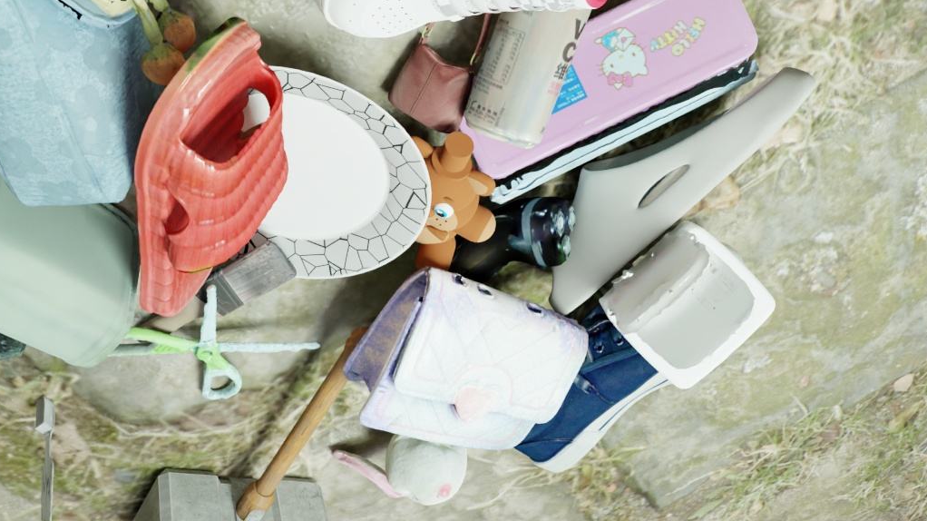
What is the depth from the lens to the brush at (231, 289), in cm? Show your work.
Edges: (163, 331), (277, 244)
True size parallel to the image plane: about 10.5 cm
Apparent size = sqrt((277 - 163)^2 + (331 - 244)^2) = 143 px
Focal length: about 830 px
Depth = focal length * true size / apparent size = 830 * 10.5 / 143 = 60.9 cm
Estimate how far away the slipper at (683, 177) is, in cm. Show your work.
Edges: (549, 298), (808, 72)
True size parallel to the image plane: about 26.7 cm
Apparent size = sqrt((808 - 549)^2 + (298 - 72)^2) = 344 px
Depth = focal length * true size / apparent size = 830 * 26.7 / 344 = 64.4 cm
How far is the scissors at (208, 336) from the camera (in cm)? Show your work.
Edges: (110, 356), (318, 344)
True size parallel to the image plane: about 16.1 cm
Apparent size = sqrt((318 - 110)^2 + (356 - 344)^2) = 208 px
Depth = focal length * true size / apparent size = 830 * 16.1 / 208 = 64.2 cm
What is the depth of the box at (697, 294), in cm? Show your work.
Edges: (635, 351), (739, 258)
True size parallel to the image plane: about 10.5 cm
Apparent size = sqrt((739 - 635)^2 + (351 - 258)^2) = 140 px
Depth = focal length * true size / apparent size = 830 * 10.5 / 140 = 62.2 cm
